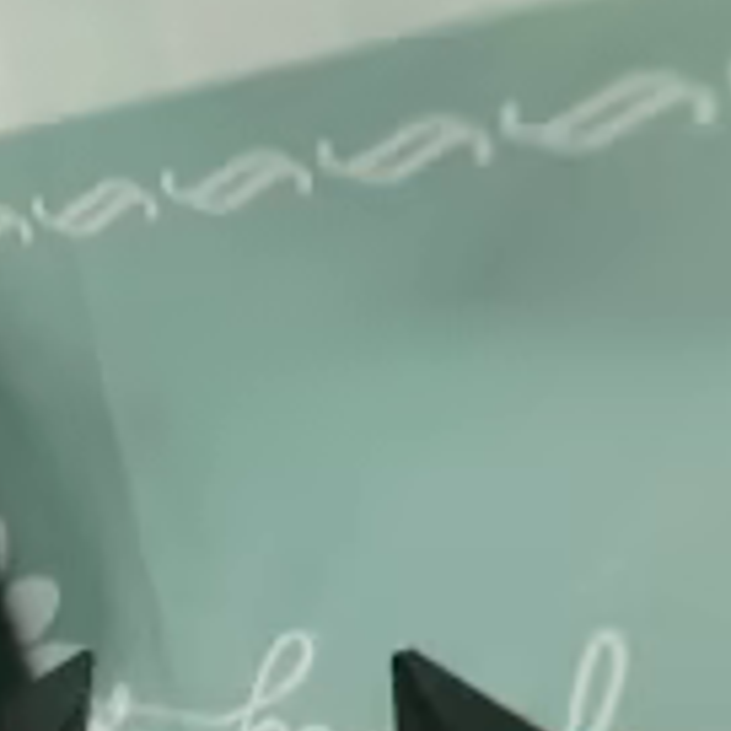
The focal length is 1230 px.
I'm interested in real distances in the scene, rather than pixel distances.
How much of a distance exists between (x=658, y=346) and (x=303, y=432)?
7.2 cm

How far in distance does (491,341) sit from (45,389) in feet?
0.359

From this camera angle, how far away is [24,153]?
262 mm

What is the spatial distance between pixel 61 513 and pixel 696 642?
0.476 feet

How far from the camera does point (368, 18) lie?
22.1 centimetres

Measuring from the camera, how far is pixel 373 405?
237mm

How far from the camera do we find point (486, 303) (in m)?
0.221

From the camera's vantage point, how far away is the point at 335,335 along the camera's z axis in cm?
23.7

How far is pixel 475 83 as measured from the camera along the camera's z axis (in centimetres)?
21.5

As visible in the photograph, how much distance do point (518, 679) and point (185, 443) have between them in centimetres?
8.4

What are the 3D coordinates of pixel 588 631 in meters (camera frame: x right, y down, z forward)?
(0.040, 0.048, 0.227)

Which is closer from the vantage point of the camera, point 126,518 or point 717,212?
point 717,212

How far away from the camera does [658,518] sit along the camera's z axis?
21.6 cm

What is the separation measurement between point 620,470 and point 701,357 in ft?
0.080

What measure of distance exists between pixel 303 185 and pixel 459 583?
0.266ft

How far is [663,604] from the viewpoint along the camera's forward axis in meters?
0.219

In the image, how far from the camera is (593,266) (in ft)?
0.694

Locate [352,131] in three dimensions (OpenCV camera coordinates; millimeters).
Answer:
(-3, -42, 226)

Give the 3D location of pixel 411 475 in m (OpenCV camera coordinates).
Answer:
(0.009, 0.021, 0.236)
